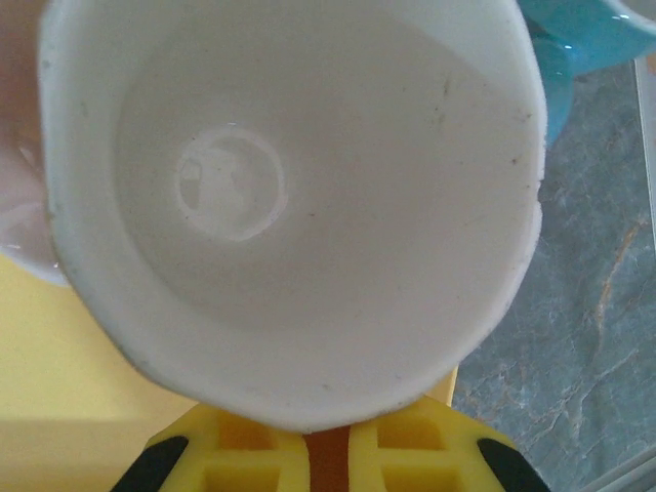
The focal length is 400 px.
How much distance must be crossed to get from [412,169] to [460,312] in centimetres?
4.0

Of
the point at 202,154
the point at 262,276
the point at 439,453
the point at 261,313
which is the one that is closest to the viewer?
the point at 439,453

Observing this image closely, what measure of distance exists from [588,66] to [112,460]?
22.8 cm

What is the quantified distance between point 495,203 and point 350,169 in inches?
2.04

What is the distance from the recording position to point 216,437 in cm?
6.3

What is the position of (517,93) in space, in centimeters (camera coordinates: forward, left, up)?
(7.5, -3.5, 2.8)

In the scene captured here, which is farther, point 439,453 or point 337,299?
point 337,299

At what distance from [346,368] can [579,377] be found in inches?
9.74

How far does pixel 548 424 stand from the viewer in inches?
9.67

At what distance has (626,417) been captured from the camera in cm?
26.8

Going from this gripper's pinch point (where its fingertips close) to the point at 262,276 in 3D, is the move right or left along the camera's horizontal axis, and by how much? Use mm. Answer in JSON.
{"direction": "left", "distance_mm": 21}

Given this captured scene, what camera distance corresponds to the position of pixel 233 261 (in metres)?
0.129

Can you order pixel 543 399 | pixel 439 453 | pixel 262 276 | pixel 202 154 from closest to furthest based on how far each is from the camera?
pixel 439 453 → pixel 262 276 → pixel 202 154 → pixel 543 399

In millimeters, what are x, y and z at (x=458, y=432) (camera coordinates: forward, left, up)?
(65, -21, -31)

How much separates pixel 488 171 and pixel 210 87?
8.1 centimetres

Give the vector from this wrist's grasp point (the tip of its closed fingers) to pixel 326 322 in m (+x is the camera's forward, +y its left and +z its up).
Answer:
(-0.007, 0.002, 0.018)

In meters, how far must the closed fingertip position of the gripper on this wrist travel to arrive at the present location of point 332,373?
0.028

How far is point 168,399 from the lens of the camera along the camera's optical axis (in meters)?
0.170

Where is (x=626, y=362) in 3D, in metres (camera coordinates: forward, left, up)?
(0.265, -0.197, -0.080)

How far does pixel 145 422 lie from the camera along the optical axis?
0.167m

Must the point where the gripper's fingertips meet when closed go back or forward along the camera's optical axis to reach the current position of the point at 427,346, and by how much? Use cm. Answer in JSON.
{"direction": "back", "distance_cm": 2.1}

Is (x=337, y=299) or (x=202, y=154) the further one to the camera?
(x=202, y=154)

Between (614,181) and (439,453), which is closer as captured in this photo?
(439,453)

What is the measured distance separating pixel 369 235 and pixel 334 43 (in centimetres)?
4.8

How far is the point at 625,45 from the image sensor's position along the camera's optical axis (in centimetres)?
11.3

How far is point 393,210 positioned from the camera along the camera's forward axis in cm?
10.4

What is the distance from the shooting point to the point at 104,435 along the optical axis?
0.162 m
